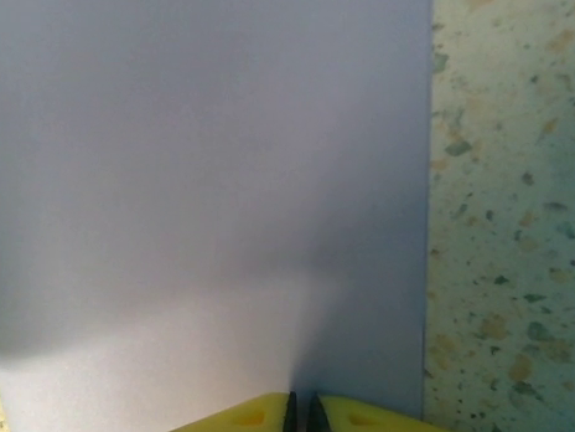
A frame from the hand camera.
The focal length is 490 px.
From this vantage point, how far off is the spot at x=314, y=150 in mm? Reply in plain English.
Answer: The depth is 76mm.
I'm wondering how far the spot at x=434, y=210 is from the spot at x=185, y=390. Report lengths in mm. Reply in plain English.
Answer: It comes to 71mm.
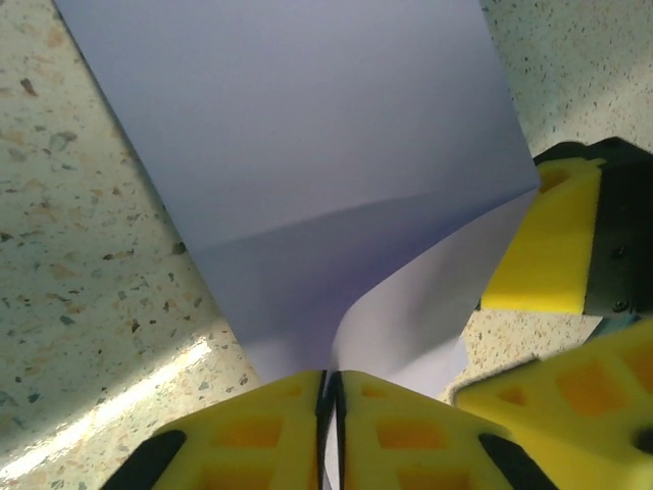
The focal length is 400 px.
From this vantage point, how far off is the spot at x=59, y=294 in mm? Reply in plain English.
Answer: The depth is 93mm.
I'm wondering how far the spot at x=323, y=135 is from the spot at x=99, y=206. Report lengths in mm. Reply in plain English.
Answer: It comes to 61mm.
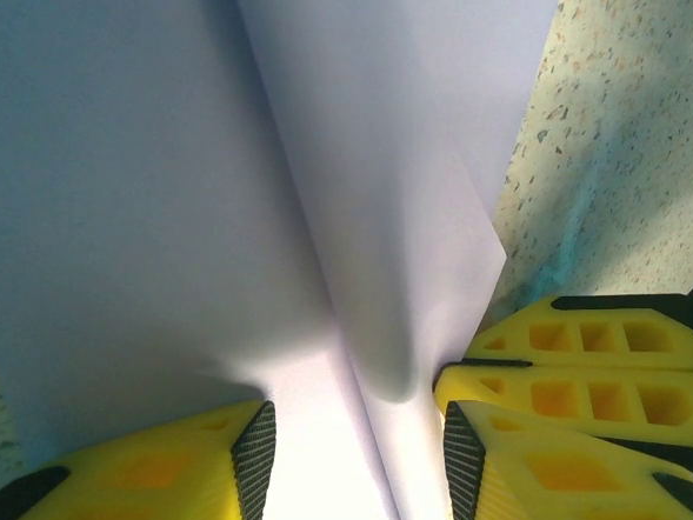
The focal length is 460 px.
From this vantage point, how far off is the spot at x=480, y=126 in mm? Reply in plain English.
Answer: The depth is 97mm.
I'm wondering how far the spot at x=485, y=173 is from the spot at x=601, y=353. Report lengths in mm. Reply in plain English.
Answer: It comes to 56mm.
